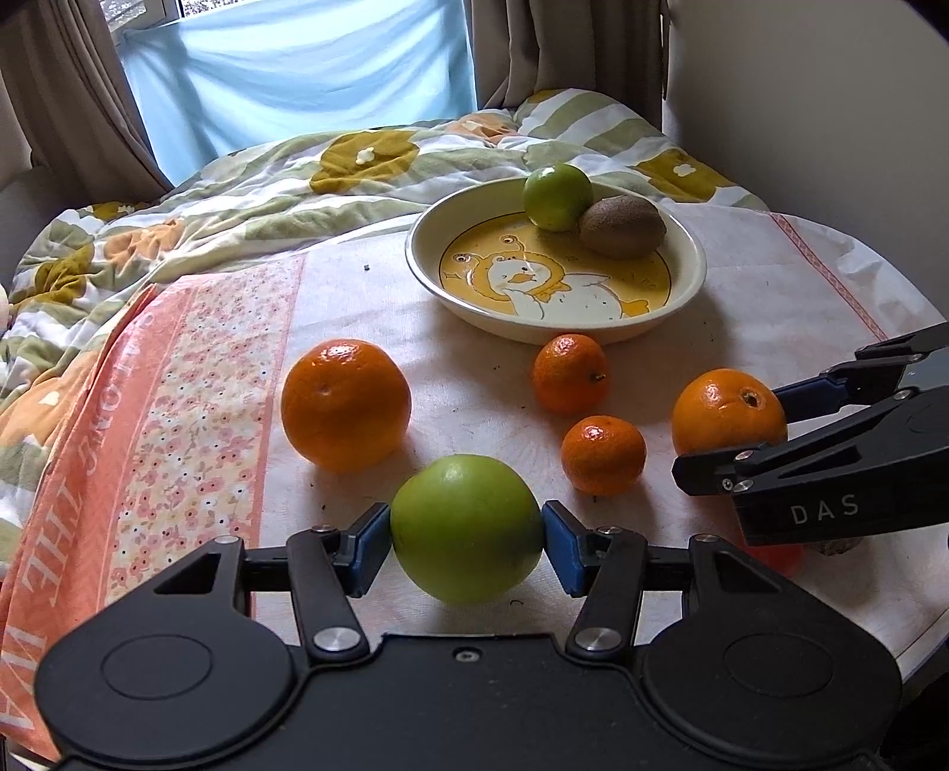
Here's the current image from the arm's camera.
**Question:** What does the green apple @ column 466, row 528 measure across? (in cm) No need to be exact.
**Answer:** 5

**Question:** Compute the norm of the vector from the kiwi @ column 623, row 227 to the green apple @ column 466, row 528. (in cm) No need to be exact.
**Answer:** 24

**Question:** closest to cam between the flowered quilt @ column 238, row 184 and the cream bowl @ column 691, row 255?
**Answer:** cream bowl

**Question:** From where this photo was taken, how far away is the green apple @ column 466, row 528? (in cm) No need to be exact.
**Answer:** 12

